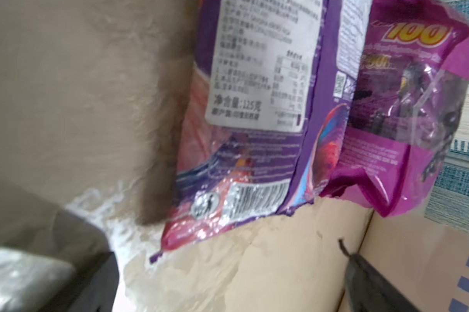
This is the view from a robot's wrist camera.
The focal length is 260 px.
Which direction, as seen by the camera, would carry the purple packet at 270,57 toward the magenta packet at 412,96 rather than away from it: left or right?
right

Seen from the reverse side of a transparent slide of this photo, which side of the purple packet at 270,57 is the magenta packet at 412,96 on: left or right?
left

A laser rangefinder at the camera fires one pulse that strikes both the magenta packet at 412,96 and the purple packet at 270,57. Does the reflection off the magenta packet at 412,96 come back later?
yes

